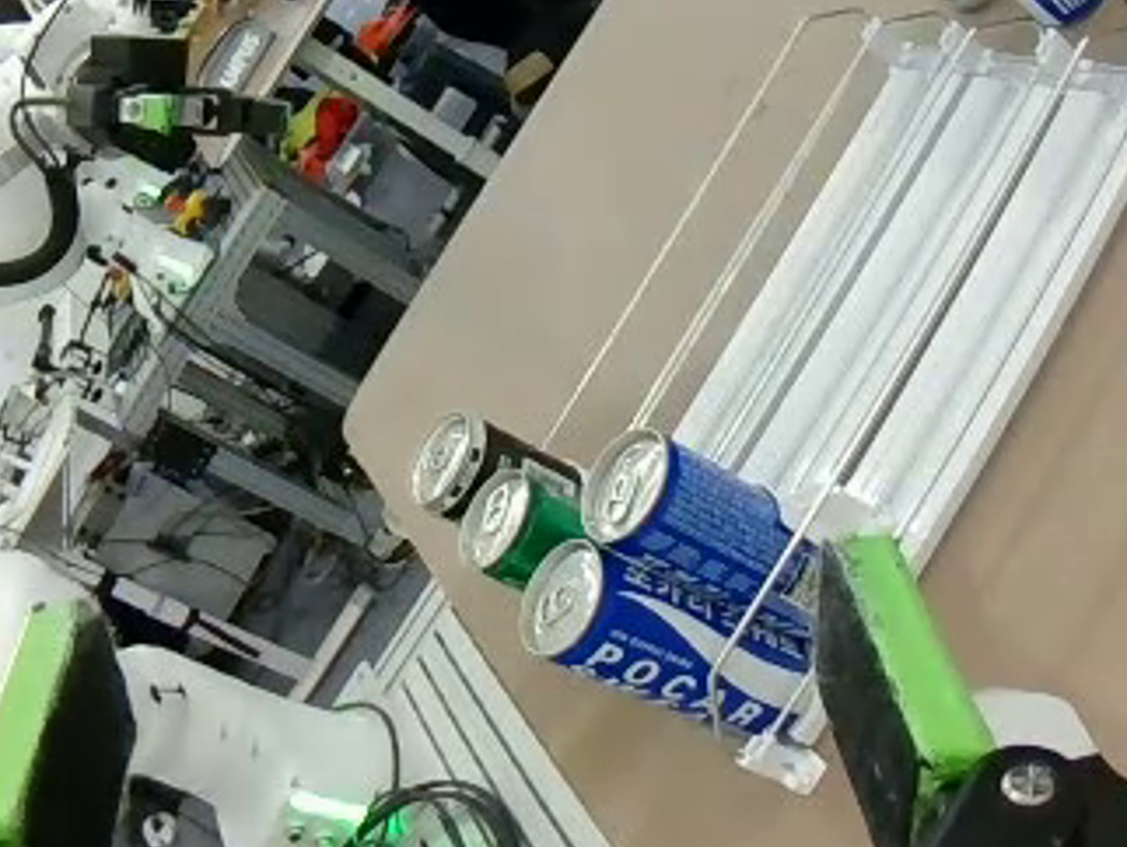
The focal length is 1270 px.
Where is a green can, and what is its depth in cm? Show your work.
Position in the image: (523, 516)
Opposite edges: (467, 563), (561, 490)
Span in the image = sqrt((561 - 467)^2 + (563 - 490)^2) = 119 px
True span: about 5.6 cm
Depth = focal length * true span / span in the image = 1270 * 5.6 / 119 = 59.8 cm
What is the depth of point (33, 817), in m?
0.100
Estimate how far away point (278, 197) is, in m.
2.754
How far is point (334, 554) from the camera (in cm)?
313.1
